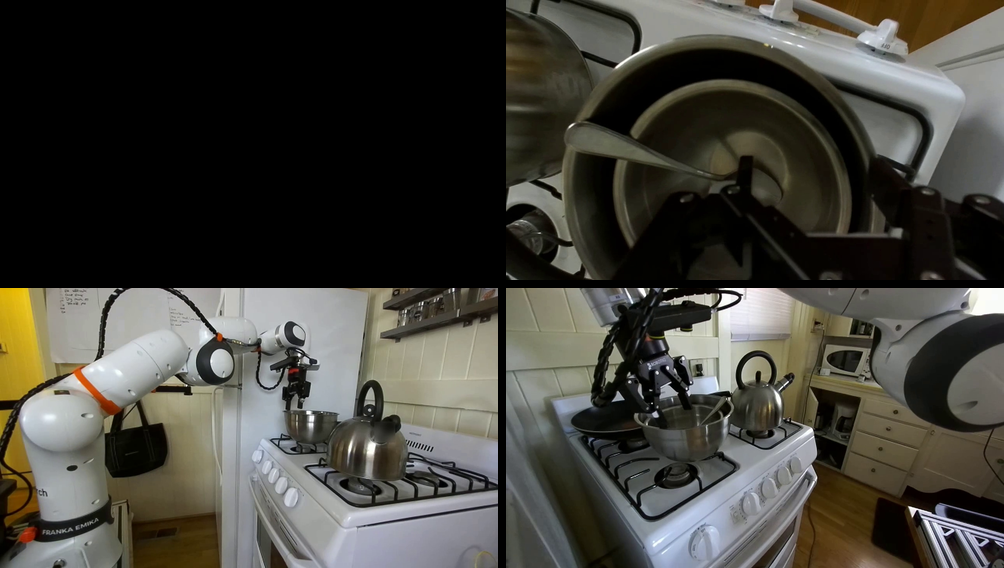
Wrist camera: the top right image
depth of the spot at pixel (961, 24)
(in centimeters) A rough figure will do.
113 cm
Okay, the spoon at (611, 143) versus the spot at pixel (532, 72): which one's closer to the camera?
The spoon at (611, 143)
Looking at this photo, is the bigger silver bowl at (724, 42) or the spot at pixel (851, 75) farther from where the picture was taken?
The spot at pixel (851, 75)
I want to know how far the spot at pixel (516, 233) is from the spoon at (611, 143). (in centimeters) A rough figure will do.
34 cm
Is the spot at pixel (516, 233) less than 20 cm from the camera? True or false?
False
